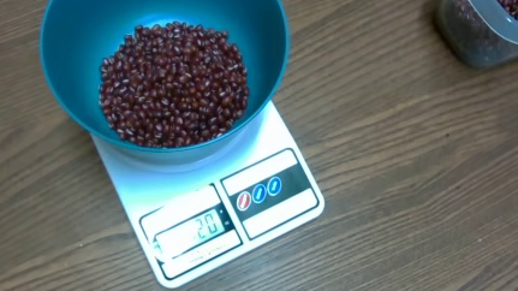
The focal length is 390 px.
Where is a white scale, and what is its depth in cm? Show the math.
Position in the image: (212, 207)
Edge pixels: (127, 216), (294, 140)
Size in pixels = √((294 − 127)² + (216 − 140)²) = 183 px
True size ≈ 15.2 cm
Depth = focal length × true size / size in pixels = 390 × 15.2 / 183 = 32.4 cm
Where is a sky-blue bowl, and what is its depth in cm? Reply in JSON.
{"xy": [96, 10], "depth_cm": 30.0}
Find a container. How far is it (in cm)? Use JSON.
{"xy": [489, 39], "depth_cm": 32.9}
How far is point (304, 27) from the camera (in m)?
0.39
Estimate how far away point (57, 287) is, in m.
0.32
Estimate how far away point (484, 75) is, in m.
0.38
